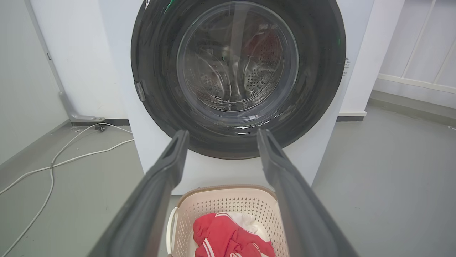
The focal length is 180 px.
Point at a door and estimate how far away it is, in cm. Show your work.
Pixel: (320, 71)
Opposite edges: (134, 79), (340, 79)
Size in the image = 340 - 134 = 206 px
Real size ~ 48.9 cm
Distance from the camera = focal length * real size / size in the image = 180 * 48.9 / 206 = 42.7 cm
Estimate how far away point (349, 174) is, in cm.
78.5
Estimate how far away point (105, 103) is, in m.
1.086
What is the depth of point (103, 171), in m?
0.803
